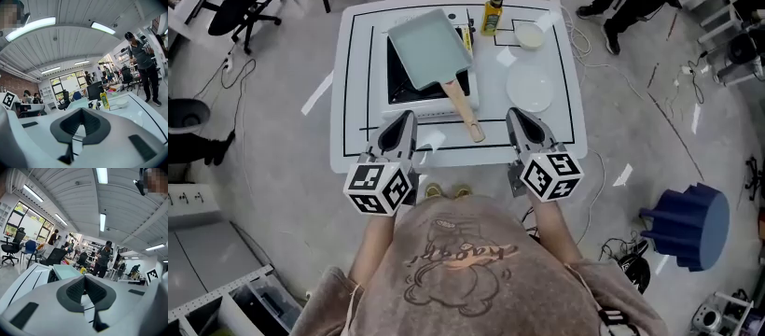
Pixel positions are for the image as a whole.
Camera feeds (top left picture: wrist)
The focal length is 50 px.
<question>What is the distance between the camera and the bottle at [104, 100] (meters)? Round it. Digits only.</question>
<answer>0.4</answer>
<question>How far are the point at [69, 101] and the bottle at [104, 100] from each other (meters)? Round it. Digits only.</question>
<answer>1.9</answer>
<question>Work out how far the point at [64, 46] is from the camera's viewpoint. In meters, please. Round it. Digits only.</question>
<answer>1.8</answer>
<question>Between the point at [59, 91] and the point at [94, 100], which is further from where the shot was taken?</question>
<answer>point at [59, 91]</answer>
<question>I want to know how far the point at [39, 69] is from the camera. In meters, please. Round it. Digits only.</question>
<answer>2.4</answer>
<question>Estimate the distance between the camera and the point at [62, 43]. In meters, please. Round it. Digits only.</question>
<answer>1.6</answer>
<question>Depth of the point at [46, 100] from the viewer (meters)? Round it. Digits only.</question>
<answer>3.3</answer>
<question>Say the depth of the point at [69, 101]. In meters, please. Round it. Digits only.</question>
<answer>2.0</answer>
